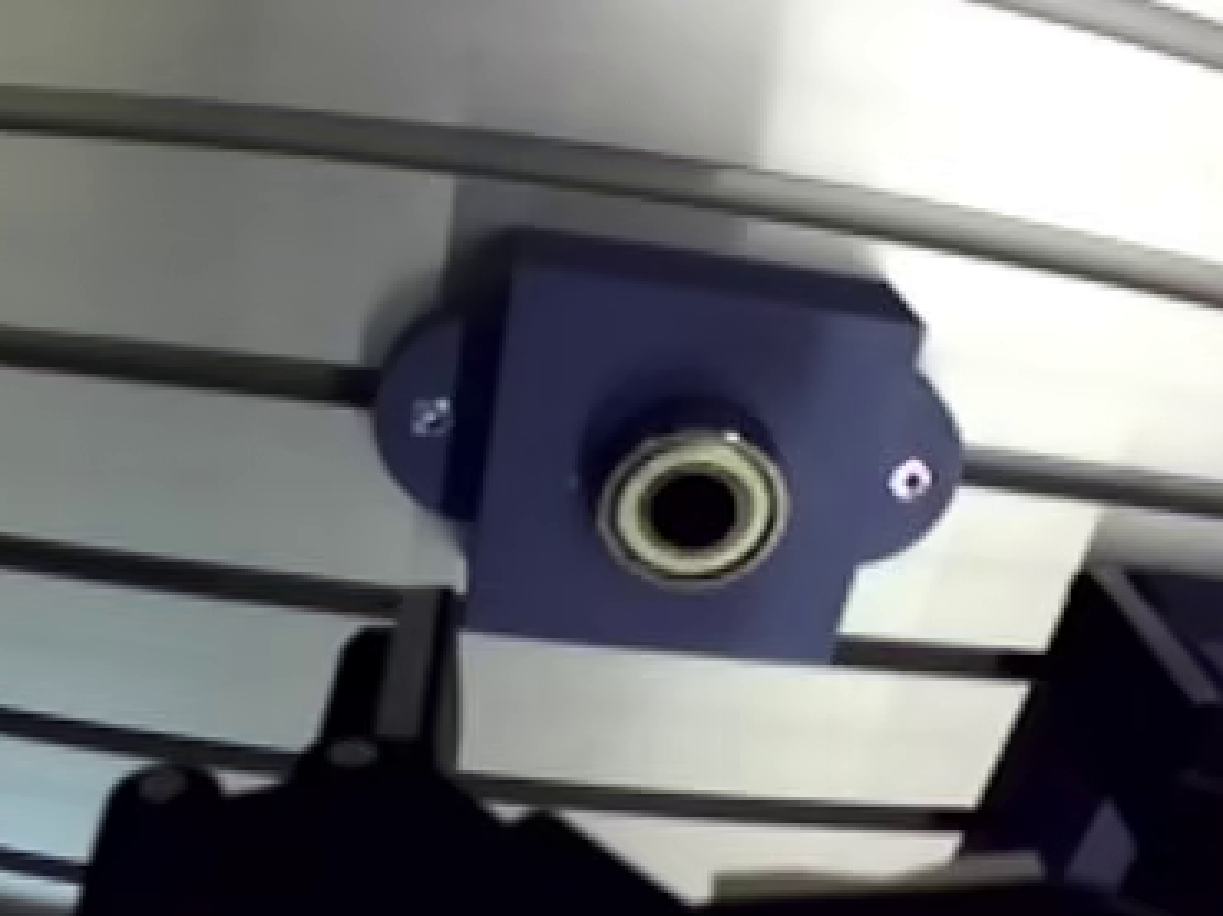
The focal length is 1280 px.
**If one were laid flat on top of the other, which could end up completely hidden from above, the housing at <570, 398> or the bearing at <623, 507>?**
the bearing

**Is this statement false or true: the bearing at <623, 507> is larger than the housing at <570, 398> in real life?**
false

